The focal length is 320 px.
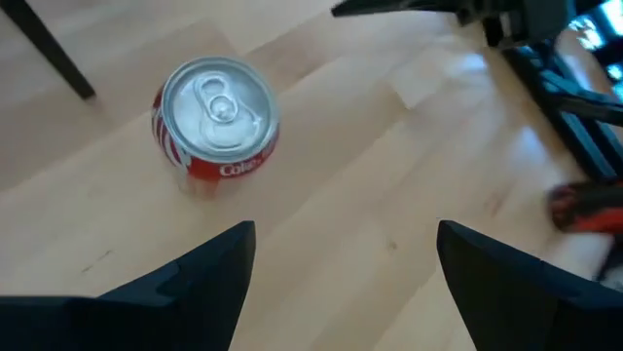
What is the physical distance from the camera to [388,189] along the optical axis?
32.6 cm

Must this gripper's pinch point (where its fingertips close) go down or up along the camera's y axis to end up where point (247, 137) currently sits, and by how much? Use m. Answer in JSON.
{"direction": "up", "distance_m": 0.039}

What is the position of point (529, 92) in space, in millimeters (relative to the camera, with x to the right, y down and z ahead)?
(298, -120, 433)

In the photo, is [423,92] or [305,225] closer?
[305,225]

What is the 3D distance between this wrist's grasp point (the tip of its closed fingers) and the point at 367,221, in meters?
0.207

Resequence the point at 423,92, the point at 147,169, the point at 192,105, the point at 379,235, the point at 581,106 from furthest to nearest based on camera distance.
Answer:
the point at 581,106
the point at 423,92
the point at 379,235
the point at 147,169
the point at 192,105

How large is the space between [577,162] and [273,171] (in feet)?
1.450

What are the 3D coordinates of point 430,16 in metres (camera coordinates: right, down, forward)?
(0.146, -0.203, 0.391)

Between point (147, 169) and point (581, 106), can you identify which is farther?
point (581, 106)

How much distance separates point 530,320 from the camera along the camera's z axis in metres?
0.065

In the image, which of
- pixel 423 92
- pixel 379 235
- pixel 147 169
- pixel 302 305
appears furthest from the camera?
pixel 423 92

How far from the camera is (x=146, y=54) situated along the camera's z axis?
0.266m

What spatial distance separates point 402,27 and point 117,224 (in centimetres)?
35.9

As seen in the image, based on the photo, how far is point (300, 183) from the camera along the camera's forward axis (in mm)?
294

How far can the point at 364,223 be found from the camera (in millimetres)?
310

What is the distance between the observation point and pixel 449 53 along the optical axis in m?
0.392

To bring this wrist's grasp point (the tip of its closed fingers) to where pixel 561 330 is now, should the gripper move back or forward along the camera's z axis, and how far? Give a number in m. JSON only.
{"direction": "back", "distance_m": 0.052}

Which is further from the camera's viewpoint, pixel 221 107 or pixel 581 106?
pixel 581 106

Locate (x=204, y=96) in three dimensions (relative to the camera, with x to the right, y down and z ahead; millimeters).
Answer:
(-53, -40, 151)

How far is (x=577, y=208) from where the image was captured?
37.1 centimetres

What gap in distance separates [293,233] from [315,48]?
19.0 cm

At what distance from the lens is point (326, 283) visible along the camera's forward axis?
0.938ft

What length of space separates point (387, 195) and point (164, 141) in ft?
0.754

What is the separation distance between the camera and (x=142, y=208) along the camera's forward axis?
0.245 m

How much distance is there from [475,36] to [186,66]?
40.4 centimetres

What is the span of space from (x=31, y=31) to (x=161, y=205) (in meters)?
0.163

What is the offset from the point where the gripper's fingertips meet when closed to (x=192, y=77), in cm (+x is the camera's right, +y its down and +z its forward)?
(-6.9, -6.8, 4.1)
